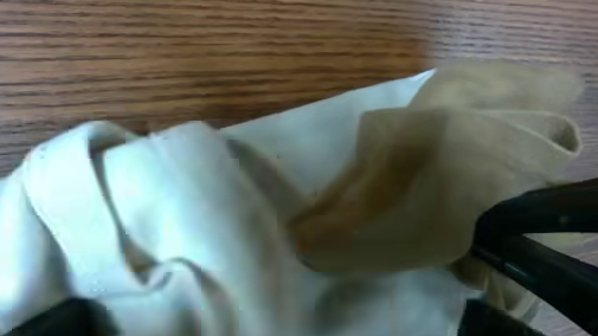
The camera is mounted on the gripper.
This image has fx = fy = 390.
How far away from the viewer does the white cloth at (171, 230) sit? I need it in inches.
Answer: Approximately 4.0 in.
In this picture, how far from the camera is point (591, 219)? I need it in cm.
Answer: Around 11.8 cm.
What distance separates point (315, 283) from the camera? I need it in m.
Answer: 0.132 m from the camera.
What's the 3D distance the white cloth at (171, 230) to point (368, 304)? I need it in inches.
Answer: About 3.2 in, straight-line.
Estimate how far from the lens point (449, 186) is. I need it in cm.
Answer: 14.0 cm.
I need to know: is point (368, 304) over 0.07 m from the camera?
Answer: yep
